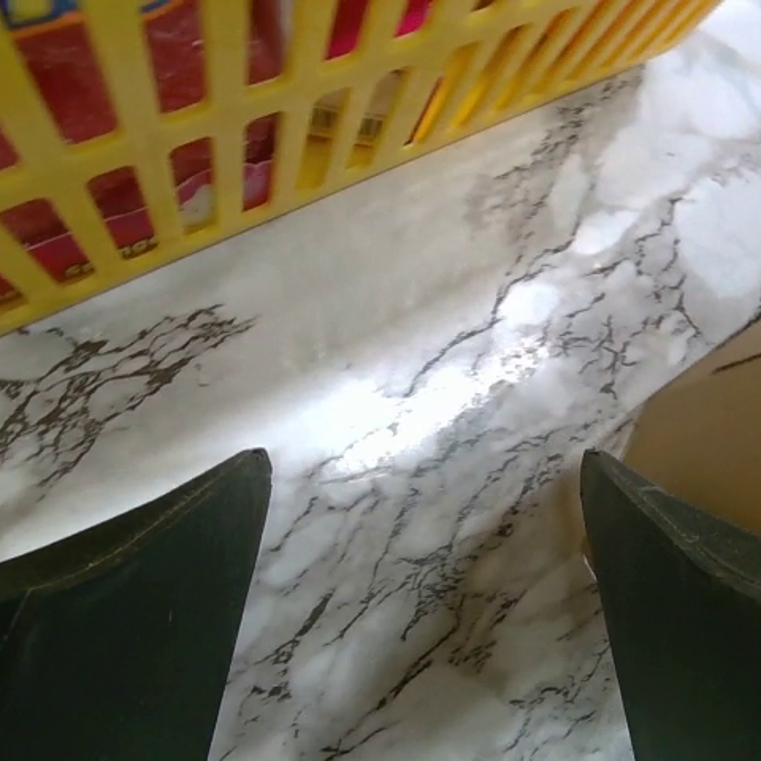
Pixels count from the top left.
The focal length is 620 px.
Query: The basket seen at column 482, row 62 within 4.6 cm of the fingers' ends? Answer yes or no.
Result: no
